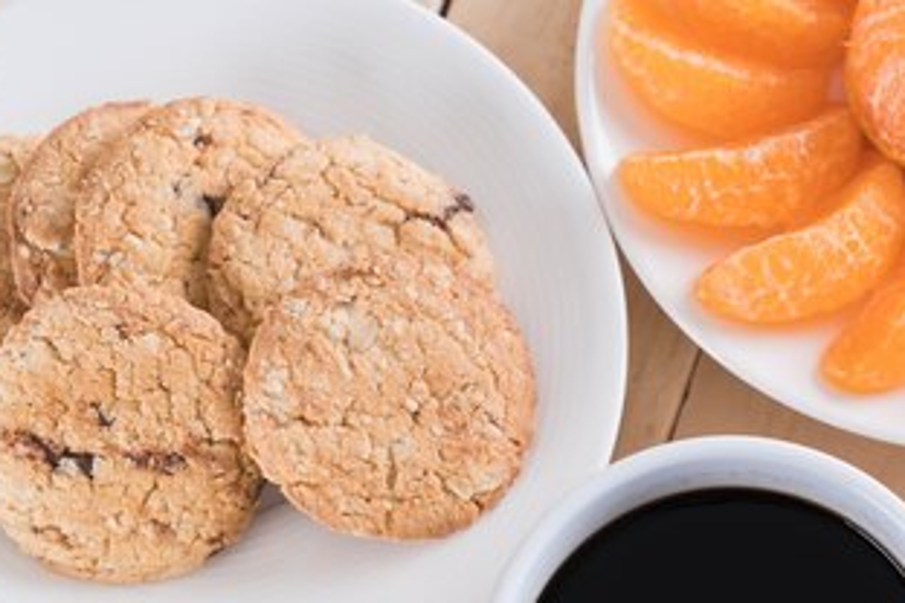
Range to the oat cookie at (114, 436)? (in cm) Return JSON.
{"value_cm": 57.9}
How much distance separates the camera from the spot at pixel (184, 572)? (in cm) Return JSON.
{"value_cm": 58.9}
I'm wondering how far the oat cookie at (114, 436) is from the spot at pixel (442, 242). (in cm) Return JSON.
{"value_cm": 7.5}
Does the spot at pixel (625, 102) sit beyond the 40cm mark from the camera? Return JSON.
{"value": true}
